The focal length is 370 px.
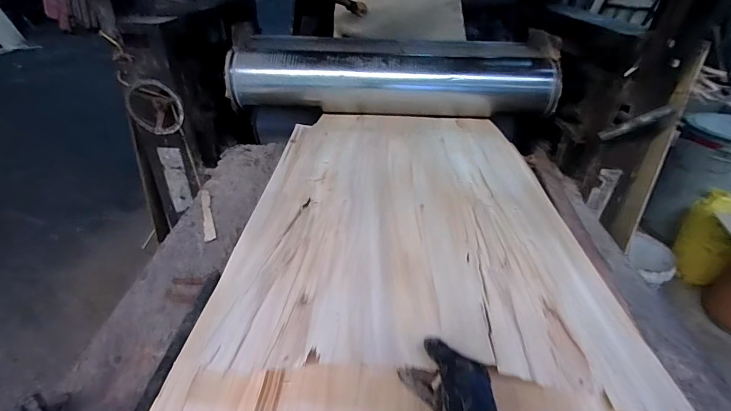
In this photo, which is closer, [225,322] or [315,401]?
[315,401]

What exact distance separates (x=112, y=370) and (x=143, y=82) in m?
0.744

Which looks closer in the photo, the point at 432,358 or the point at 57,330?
the point at 432,358

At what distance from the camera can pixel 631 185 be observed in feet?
4.023

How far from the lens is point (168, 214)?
4.300ft

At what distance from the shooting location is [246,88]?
4.059ft

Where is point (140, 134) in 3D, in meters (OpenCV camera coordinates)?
(-0.708, -0.223, 1.165)

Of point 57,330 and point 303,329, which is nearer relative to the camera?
point 303,329

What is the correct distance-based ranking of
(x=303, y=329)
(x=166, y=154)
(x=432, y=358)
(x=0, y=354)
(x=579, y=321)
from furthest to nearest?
(x=0, y=354) → (x=166, y=154) → (x=579, y=321) → (x=303, y=329) → (x=432, y=358)

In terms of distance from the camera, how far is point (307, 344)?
47.5 centimetres

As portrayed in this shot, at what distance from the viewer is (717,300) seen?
5.217ft

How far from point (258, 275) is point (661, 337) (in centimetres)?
77.8

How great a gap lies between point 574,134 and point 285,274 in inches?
45.81

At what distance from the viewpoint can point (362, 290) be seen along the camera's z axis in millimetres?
559

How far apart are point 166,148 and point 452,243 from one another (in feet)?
3.275

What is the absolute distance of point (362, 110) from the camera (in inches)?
51.71

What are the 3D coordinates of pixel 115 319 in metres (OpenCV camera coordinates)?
(-0.498, 0.228, 0.740)

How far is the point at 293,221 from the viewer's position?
742 mm

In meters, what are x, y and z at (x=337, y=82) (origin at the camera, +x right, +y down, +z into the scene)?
(-0.092, -0.409, 1.230)

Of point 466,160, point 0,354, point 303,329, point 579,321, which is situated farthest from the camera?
point 0,354

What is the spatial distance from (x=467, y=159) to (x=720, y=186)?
1.625 metres

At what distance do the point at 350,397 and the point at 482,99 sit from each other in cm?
107.3

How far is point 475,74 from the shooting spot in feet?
3.942
